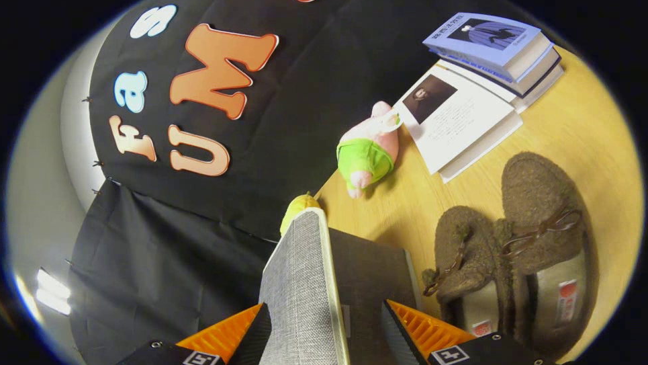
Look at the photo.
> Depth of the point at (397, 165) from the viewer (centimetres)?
~41.9 cm
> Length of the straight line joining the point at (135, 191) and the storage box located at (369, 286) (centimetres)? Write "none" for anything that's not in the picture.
~144.2 cm
